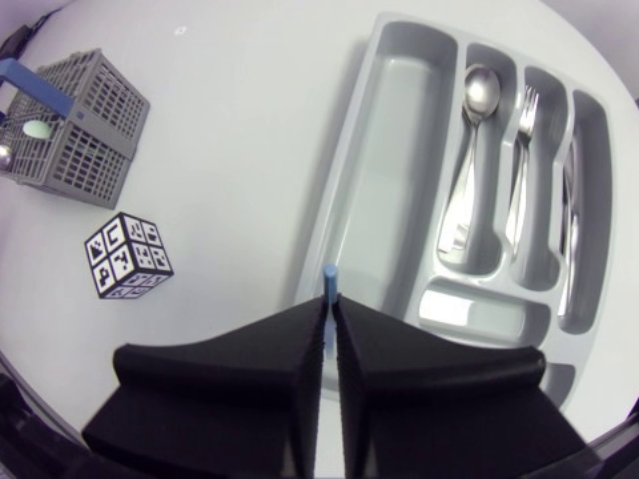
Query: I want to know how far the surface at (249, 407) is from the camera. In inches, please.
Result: around 1.7 inches
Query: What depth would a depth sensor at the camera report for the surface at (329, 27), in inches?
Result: around 12.0 inches
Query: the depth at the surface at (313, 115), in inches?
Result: around 11.4 inches
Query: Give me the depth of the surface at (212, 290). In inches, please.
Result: around 10.8 inches
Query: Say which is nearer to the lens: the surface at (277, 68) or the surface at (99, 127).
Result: the surface at (99, 127)
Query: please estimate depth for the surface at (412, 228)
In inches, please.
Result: around 10.3 inches
